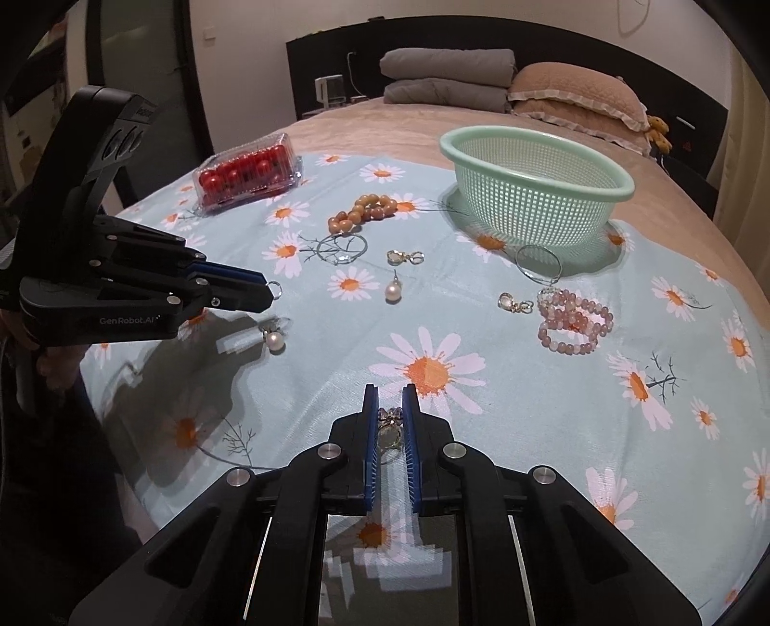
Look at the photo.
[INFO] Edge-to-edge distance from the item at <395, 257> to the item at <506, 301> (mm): 71
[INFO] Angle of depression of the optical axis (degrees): 46
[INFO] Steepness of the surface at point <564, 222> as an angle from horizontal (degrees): 71
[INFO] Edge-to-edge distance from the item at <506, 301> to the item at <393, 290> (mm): 72
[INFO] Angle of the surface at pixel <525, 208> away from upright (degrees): 24
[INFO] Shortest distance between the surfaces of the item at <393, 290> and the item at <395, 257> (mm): 21
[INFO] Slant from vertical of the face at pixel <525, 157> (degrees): 9
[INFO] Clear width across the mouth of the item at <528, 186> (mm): 198
